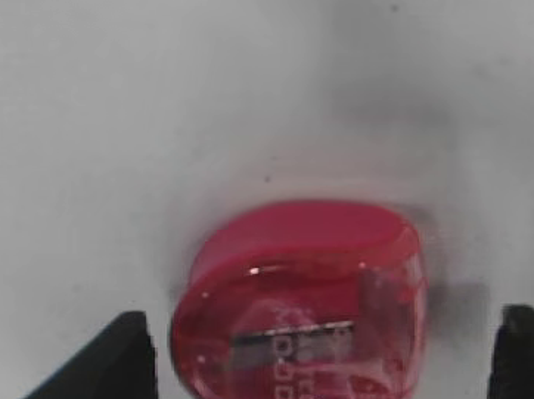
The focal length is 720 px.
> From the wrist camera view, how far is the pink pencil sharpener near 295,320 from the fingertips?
Around 11mm, I'd say.
